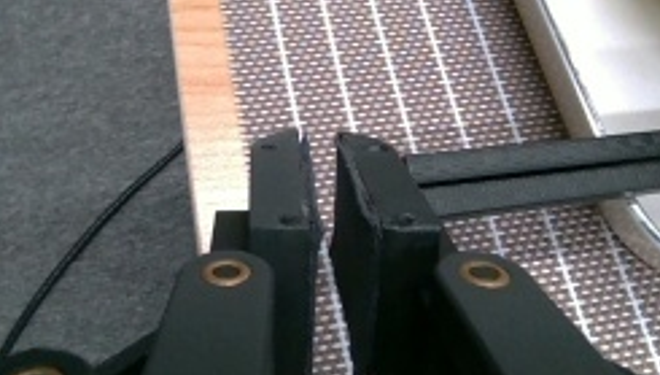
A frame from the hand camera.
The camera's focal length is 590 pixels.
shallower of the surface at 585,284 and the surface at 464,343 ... the surface at 464,343
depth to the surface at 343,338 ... 10.9 cm
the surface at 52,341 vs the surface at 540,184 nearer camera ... the surface at 540,184
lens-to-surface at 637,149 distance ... 10.3 cm
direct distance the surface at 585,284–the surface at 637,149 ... 4.1 cm
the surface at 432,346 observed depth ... 7.7 cm
